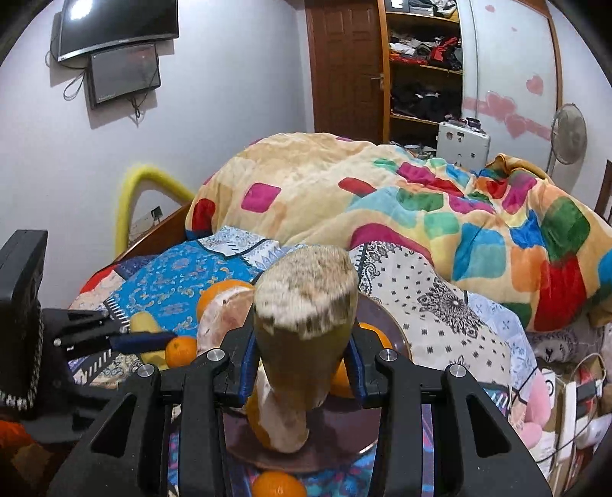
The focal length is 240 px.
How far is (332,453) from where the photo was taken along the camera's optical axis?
117mm

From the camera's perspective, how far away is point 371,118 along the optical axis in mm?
2096

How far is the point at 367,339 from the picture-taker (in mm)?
88

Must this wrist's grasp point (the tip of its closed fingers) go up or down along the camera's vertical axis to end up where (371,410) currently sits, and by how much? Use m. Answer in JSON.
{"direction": "down", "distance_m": 0.084}

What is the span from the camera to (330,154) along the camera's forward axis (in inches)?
29.20

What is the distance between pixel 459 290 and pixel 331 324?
37.3 cm

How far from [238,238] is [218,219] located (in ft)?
0.714

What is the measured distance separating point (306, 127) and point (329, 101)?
42.8 centimetres

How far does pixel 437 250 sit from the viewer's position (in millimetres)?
372

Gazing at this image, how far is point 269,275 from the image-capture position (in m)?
0.086

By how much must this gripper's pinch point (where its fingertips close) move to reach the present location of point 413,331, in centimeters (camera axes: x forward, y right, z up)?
(7.7, 11.2, -4.0)

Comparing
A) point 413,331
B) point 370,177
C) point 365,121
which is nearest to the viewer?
point 413,331

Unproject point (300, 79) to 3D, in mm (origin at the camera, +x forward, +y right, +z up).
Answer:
(2088, 12, 1915)

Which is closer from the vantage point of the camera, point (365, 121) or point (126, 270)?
point (126, 270)

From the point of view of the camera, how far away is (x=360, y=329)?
94 mm

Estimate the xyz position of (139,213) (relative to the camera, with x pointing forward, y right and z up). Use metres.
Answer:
(1.074, -0.879, 0.223)

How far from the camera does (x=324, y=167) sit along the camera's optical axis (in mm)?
669

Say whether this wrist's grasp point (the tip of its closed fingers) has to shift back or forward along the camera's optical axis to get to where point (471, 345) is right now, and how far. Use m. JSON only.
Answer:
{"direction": "forward", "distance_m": 0.047}

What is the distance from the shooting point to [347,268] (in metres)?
0.084

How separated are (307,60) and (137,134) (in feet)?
6.729

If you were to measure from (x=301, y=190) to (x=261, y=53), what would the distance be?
1857mm

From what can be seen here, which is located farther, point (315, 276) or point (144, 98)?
point (144, 98)

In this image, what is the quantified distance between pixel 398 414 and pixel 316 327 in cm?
3.7

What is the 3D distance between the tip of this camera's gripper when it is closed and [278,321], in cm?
6.0

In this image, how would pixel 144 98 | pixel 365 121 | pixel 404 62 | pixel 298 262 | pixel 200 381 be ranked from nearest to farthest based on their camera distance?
pixel 200 381 < pixel 298 262 < pixel 144 98 < pixel 404 62 < pixel 365 121

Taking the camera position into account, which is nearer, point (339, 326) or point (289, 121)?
point (339, 326)

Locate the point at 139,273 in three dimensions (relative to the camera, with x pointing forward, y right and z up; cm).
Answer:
(32.5, -26.2, -3.3)
